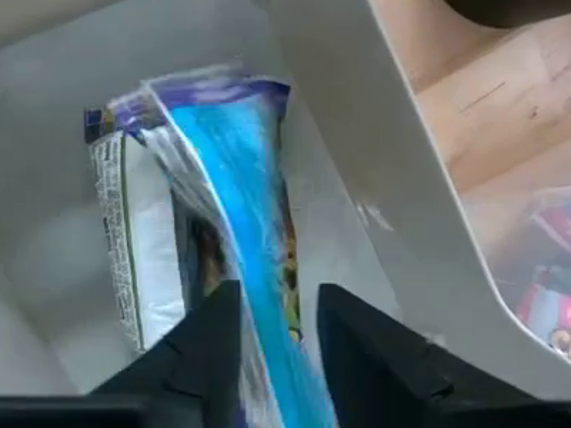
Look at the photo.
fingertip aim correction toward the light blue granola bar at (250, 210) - left 0.009 m; up 0.016 m
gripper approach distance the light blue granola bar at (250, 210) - 0.025 m
